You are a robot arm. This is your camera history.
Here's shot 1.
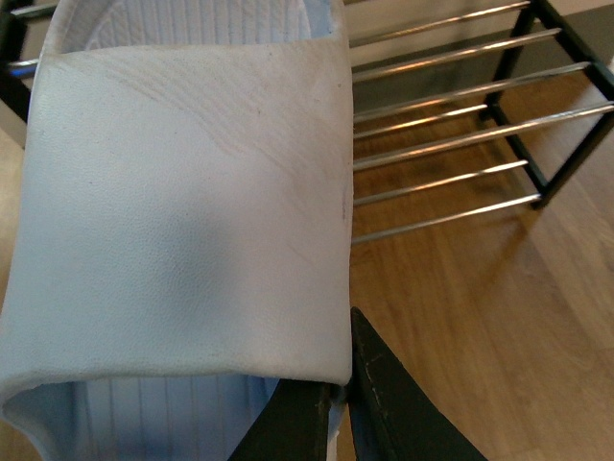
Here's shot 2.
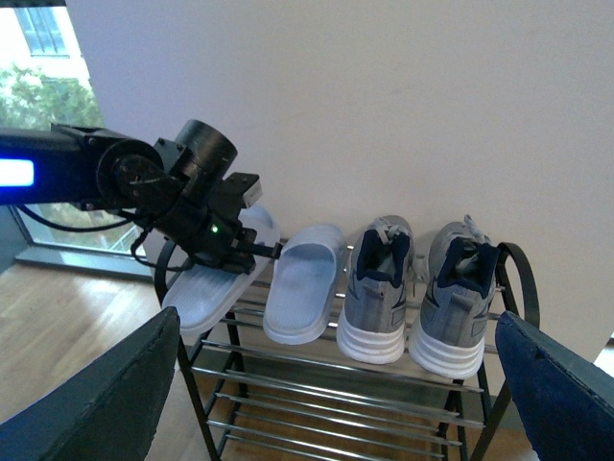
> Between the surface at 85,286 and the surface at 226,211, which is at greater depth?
the surface at 85,286
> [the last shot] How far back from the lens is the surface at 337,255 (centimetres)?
55.9cm
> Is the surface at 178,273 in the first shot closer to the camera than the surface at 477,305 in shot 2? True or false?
true
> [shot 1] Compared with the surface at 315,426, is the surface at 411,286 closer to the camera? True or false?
false
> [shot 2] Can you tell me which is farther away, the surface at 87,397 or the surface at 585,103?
the surface at 585,103
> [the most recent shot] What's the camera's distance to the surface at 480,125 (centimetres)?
52.5cm
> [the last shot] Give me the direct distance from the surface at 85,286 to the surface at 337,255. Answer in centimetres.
129.9cm
